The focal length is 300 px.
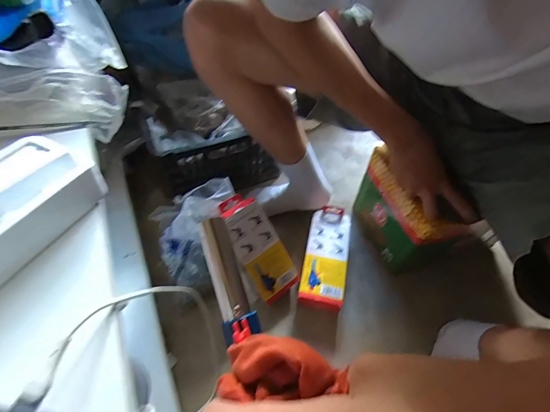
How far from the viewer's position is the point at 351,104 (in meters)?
0.422

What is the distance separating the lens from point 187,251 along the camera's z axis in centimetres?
55.2

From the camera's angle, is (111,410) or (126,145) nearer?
(111,410)

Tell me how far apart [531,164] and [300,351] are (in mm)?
401

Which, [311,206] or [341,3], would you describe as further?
[311,206]

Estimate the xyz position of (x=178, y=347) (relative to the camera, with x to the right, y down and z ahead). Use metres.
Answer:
(-0.182, 0.268, 0.571)

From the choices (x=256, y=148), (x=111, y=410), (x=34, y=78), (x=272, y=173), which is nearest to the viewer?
(x=111, y=410)

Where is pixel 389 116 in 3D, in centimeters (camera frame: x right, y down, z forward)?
(16.1, -12.6, 42.7)

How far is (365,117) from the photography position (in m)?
0.429

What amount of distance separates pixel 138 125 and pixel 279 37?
0.446 m

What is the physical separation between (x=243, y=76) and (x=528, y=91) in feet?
1.105

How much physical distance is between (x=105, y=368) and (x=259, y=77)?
0.402 metres

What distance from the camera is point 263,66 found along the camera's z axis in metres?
0.439

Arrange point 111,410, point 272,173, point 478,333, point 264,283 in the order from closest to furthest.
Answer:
point 111,410 < point 478,333 < point 264,283 < point 272,173

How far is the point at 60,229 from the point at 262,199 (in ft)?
1.531

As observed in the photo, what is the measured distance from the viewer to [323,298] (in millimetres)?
581

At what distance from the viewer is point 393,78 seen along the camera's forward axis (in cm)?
45.1

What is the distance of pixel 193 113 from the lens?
710 mm

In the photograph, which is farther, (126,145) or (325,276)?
(126,145)

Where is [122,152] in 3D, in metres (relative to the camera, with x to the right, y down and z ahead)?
(-0.376, -0.131, 0.749)

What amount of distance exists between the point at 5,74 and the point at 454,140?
59.1cm

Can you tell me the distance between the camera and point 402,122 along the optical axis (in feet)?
1.408

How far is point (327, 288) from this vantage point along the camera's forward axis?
595 millimetres
